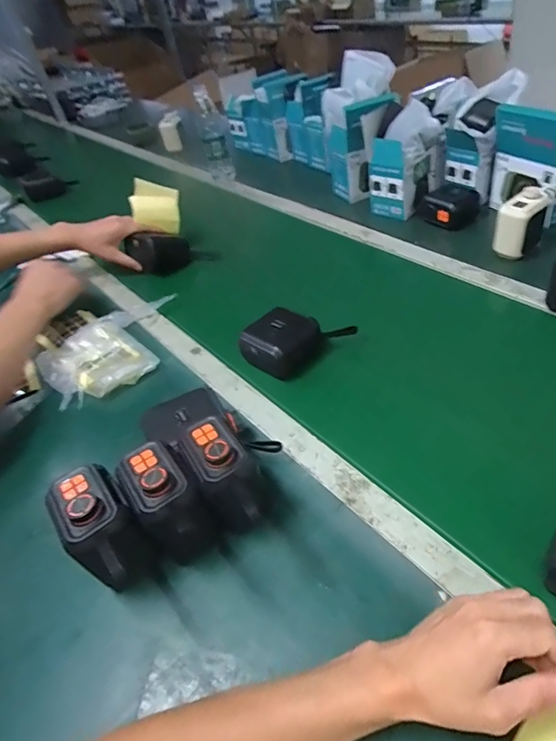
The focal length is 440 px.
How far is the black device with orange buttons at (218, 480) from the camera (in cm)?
43.9
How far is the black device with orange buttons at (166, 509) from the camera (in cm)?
42.4
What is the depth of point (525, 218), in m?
0.74
